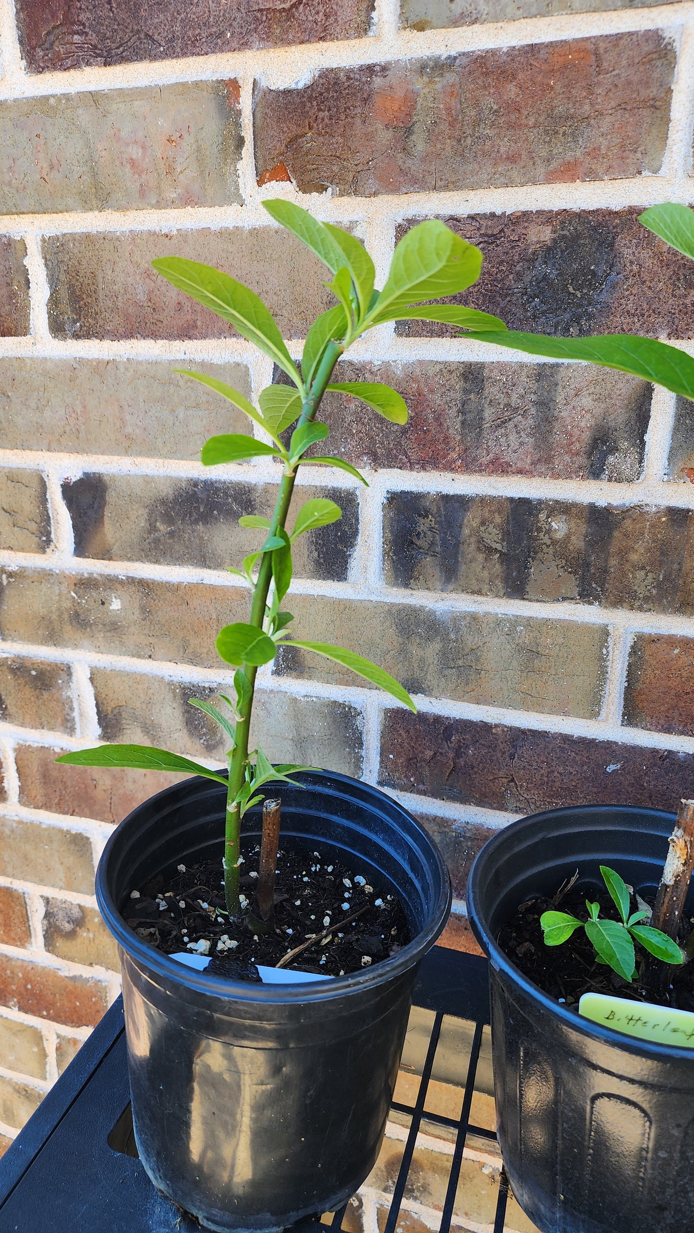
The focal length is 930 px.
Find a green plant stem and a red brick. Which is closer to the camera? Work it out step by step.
Green plant stem: at (249, 668), depth ≈ 40.5 cm
Red brick: at (472, 120), depth ≈ 47.2 cm
Comparison: 40.5 < 47.2
Answer: green plant stem
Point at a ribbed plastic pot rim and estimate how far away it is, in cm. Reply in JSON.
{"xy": [262, 989], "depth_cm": 36.7}
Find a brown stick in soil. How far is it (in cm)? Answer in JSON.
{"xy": [269, 860], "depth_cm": 45.0}
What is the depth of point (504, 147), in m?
0.471
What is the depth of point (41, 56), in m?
0.539
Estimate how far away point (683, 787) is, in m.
0.535
